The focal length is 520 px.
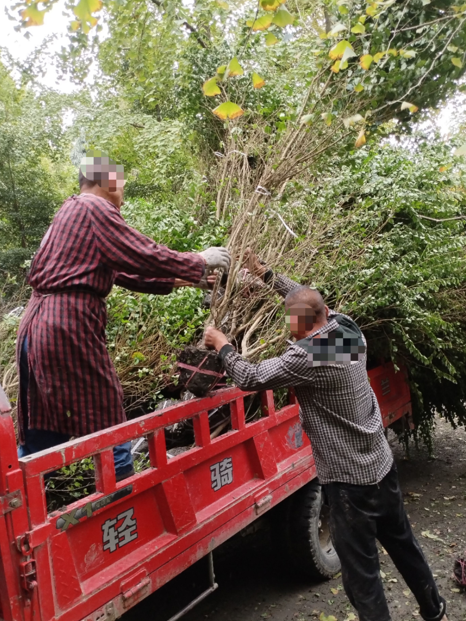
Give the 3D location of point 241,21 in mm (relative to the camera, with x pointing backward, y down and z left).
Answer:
(-7331, -4079, -124)

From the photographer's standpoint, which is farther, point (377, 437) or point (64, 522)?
point (377, 437)

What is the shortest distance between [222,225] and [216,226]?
19 centimetres

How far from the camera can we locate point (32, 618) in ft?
5.61

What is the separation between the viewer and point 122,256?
7.27 feet

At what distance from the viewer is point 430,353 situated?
15.0ft

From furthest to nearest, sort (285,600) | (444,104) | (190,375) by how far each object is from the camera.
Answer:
1. (444,104)
2. (285,600)
3. (190,375)

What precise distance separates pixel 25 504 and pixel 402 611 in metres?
2.54

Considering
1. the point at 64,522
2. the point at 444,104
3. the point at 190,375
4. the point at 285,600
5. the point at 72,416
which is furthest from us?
the point at 444,104

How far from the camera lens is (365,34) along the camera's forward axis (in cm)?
399

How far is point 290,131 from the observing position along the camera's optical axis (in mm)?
3762

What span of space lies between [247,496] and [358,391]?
34.8 inches

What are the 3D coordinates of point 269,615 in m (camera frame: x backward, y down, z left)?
(-3.24, 1.90, -0.23)

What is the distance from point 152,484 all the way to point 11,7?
3.14 meters

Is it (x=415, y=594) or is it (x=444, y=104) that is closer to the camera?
(x=415, y=594)

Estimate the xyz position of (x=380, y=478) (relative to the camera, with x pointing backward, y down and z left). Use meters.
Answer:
(-2.47, 0.80, -0.70)

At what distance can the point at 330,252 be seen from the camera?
13.3ft

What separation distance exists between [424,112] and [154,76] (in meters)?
4.55

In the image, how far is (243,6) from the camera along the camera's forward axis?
332 inches

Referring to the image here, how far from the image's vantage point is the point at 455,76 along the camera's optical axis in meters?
4.90

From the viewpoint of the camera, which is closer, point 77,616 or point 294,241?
point 77,616

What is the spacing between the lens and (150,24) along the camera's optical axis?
8.44 metres

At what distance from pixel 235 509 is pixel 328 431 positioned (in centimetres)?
69
